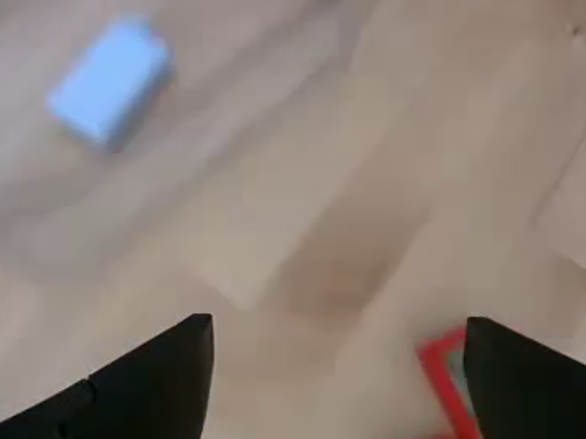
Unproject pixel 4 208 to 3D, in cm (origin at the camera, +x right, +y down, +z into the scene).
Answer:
(-14.8, -0.5, 27.2)

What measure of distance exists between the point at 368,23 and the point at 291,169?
4.15 inches

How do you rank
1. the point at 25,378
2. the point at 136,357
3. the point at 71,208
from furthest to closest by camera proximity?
the point at 71,208
the point at 25,378
the point at 136,357

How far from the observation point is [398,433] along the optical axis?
0.250m

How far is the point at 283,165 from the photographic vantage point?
290 millimetres

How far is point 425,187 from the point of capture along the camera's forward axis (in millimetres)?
292

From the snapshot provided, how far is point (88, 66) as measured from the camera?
0.282 metres

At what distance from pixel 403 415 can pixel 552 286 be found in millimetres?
105

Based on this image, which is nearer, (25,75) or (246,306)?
(246,306)

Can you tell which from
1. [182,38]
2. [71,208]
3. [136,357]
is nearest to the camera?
[136,357]

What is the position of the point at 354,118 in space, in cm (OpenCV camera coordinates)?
(3.4, -5.6, 30.2)

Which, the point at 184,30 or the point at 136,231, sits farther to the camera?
the point at 184,30

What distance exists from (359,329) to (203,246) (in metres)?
0.089

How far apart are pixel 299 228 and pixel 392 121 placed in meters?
0.083

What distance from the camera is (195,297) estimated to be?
0.264 metres

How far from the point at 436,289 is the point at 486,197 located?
60 mm

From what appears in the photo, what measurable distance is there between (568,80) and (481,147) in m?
0.074

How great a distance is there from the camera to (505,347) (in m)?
0.089

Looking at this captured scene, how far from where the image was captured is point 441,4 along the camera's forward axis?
0.332m

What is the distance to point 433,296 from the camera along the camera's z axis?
27.3cm

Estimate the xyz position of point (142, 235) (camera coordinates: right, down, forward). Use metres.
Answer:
(-0.077, 0.008, 0.273)

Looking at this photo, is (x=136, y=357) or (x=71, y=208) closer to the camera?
(x=136, y=357)

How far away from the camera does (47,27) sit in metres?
0.307
